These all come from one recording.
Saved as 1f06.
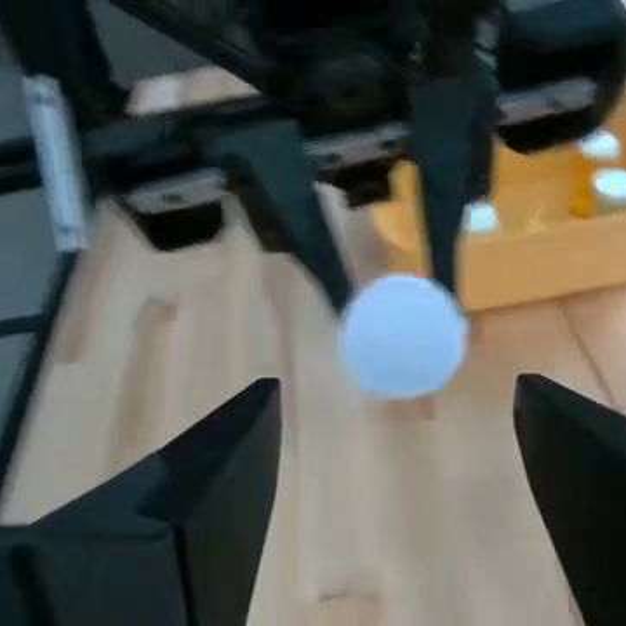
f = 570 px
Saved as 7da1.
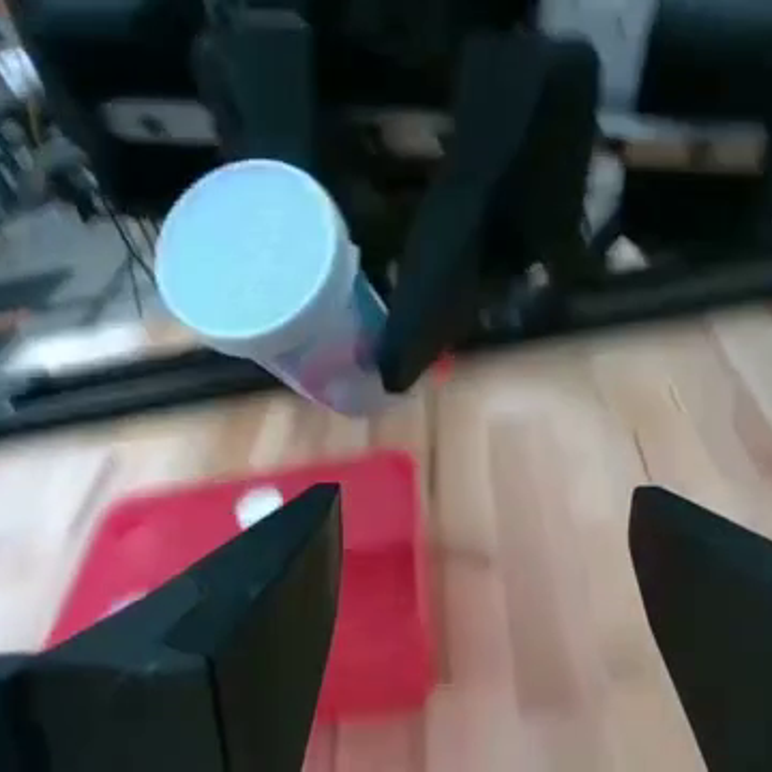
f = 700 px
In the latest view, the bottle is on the left.
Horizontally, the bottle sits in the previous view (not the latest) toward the right.
